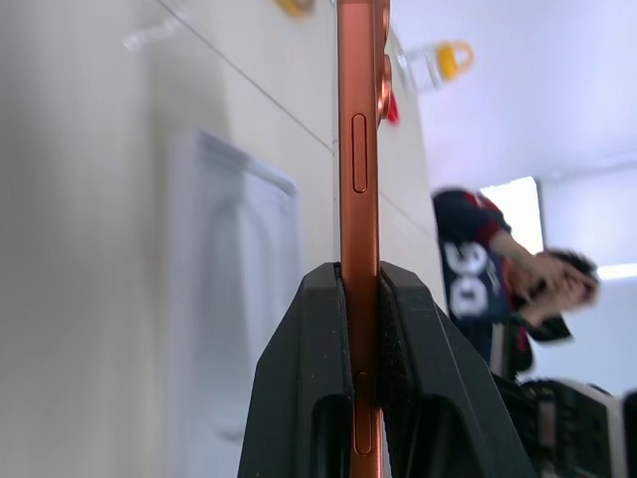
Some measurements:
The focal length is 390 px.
ok so the spot at x=127, y=125 and the phone located at x=357, y=149, which one is further away from the camera in this shot
Answer:
spot at x=127, y=125
Depth order question: does the spot at x=543, y=299 come after the spot at x=266, y=352 going away from the camera? Write 1 for yes and 0 for no.
Answer:
1
Tell me which of the spot at x=226, y=118 and the spot at x=349, y=141 sits nearer to the lens.
Answer:
spot at x=349, y=141
